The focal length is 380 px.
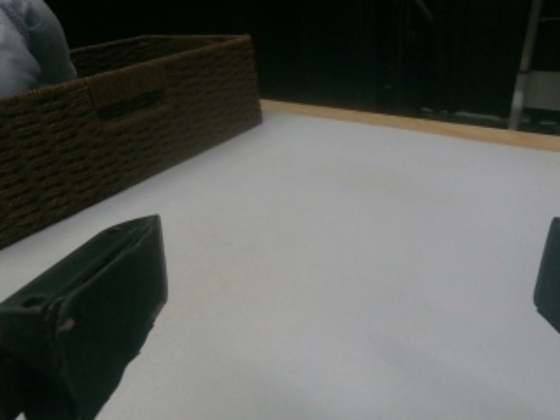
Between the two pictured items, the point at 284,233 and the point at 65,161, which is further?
the point at 65,161

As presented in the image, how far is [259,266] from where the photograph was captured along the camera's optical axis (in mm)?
289

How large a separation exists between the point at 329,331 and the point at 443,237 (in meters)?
0.12

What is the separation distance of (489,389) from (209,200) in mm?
287

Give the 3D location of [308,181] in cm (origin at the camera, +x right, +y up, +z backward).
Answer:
(3.1, 3.0, -39.3)

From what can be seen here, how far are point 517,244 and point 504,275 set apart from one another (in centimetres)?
3.9

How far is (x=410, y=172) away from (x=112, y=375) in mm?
353

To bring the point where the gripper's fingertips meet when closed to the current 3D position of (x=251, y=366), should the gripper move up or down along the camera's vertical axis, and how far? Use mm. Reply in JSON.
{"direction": "down", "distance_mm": 80}

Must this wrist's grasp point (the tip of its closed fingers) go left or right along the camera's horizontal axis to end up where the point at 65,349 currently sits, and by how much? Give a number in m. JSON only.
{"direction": "left", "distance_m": 0.052}

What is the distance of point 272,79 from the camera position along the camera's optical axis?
1.72m

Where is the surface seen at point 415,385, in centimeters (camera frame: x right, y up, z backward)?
(7.0, -9.1, -19.0)

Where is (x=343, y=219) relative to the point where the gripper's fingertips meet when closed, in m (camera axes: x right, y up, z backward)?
(0.038, 0.000, -0.214)

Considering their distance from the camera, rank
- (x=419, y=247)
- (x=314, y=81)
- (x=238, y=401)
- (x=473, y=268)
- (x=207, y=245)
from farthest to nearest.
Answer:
1. (x=314, y=81)
2. (x=207, y=245)
3. (x=419, y=247)
4. (x=473, y=268)
5. (x=238, y=401)

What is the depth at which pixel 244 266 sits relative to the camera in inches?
11.49

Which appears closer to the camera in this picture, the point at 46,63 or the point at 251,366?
the point at 251,366

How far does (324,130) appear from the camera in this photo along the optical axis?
50.3 cm

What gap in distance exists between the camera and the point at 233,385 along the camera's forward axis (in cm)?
20.8

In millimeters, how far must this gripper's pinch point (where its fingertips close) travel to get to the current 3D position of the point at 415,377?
127

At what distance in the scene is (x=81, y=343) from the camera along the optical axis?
0.07 meters

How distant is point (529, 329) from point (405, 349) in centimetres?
7.3

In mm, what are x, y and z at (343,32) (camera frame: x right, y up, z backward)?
(280, 773, -1631)

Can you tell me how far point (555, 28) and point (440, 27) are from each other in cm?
50.4

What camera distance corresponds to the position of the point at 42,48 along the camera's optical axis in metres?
0.39

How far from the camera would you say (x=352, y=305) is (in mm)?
243

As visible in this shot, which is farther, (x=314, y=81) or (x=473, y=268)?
(x=314, y=81)

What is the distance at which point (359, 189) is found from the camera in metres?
0.36

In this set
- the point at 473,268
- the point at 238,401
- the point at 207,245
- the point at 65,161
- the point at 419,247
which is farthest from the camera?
the point at 65,161
